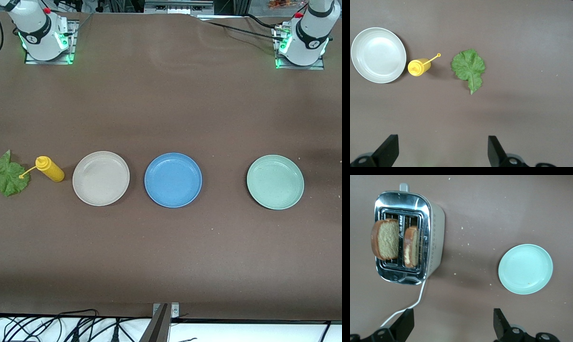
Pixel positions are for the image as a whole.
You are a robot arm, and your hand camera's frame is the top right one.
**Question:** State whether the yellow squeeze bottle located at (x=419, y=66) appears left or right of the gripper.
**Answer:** left

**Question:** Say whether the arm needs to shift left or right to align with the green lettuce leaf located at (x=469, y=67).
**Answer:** right

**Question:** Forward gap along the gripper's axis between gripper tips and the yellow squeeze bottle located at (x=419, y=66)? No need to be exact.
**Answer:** 28 centimeters

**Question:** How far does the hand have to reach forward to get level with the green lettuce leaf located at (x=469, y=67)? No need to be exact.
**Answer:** 42 centimeters

